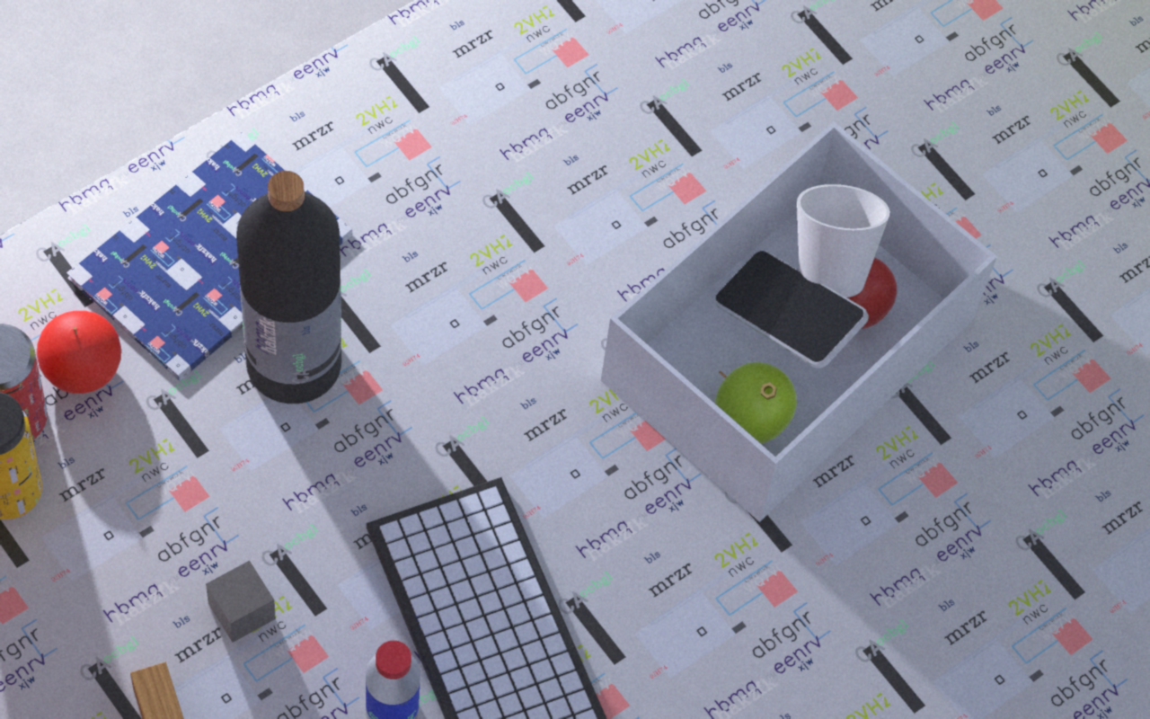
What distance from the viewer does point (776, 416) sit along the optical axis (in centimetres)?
265.1

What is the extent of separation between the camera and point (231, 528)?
8.646ft

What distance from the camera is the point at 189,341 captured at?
2709 mm

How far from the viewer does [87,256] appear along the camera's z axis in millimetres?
2744

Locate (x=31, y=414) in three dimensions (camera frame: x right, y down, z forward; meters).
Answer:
(-0.482, 0.049, 2.621)

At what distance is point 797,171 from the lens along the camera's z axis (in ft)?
8.98

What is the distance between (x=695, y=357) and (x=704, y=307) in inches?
2.11

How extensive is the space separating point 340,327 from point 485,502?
0.669ft

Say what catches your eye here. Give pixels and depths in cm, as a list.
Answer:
- bottle (393, 683): 246.6 cm
- phone (791, 308): 266.5 cm

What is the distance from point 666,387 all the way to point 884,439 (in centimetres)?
22.7

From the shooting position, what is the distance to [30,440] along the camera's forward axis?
8.356 feet

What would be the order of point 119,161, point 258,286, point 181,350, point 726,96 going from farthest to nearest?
point 119,161 > point 726,96 > point 181,350 > point 258,286

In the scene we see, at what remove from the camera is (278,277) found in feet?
8.17

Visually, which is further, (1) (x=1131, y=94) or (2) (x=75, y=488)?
(1) (x=1131, y=94)

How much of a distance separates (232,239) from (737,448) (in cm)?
52.6

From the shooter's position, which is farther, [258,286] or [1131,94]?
[1131,94]

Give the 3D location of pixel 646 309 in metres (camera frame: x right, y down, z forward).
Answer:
(0.065, -0.045, 2.671)

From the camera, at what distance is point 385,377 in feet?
8.91
